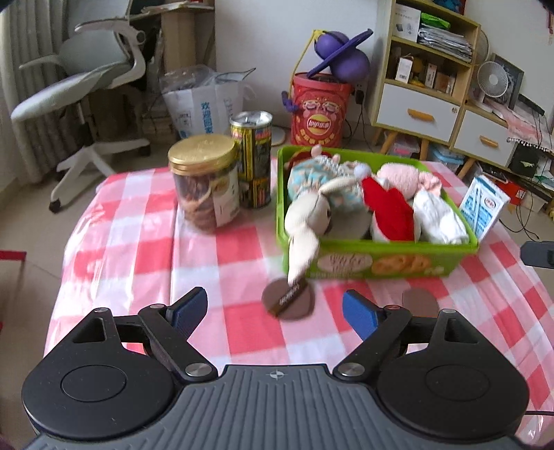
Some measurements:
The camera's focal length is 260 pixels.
In terms of distance to the camera, between the milk carton @ x=485, y=204 and the beige rabbit @ x=308, y=214 the larger belongs to the milk carton.
In terms of distance to the camera, between the red plush @ x=391, y=208 and the gold-lidded jar @ x=205, y=179 the larger belongs to the gold-lidded jar.
In terms of distance to the camera, between the green bin @ x=381, y=265 and the tall can @ x=252, y=158 the larger belongs to the tall can.
In terms of distance to the camera, between the pink plush @ x=398, y=175 and the blue dress @ x=312, y=173 the larger belongs to the pink plush.
In terms of distance to the camera, between the white cloth @ x=438, y=218 and point x=148, y=129 the larger belongs to point x=148, y=129.
In terms of distance to the camera, between point x=440, y=287 and point x=323, y=113 the larger belongs to point x=323, y=113.
